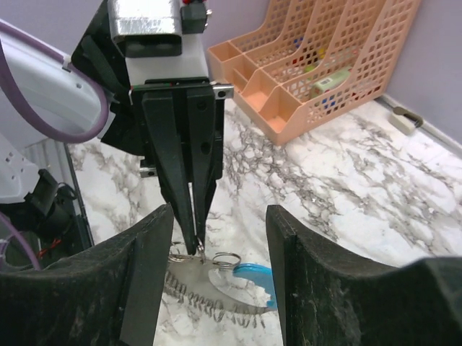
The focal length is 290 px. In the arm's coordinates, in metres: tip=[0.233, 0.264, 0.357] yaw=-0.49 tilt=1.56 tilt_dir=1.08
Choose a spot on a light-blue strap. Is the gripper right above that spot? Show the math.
Light-blue strap: pixel (255, 273)
Spot straight below the gripper: (234, 272)
Error right in the image: about 0.017 m
Error up in the image: about -0.001 m
Image right, in the arm's axes = (cos(yaw), sin(yaw)) = (cos(-0.49), sin(-0.49)) = (0.882, -0.471)
Image up, in the arm's axes = (-sin(yaw), cos(yaw)) = (0.471, 0.882)
Move = error right * image right + error up * image up = 0.017 * (0.882, -0.471) + (-0.001) * (0.471, 0.882) = (0.015, -0.009) m
Target = tip + move = (0.233, 0.264) + (0.015, -0.009) = (0.248, 0.255) m
Length of the move = sqrt(0.015^2 + (-0.009)^2) = 0.017 m
Lined up (within 0.02 m)? 0.017 < 0.02, so yes
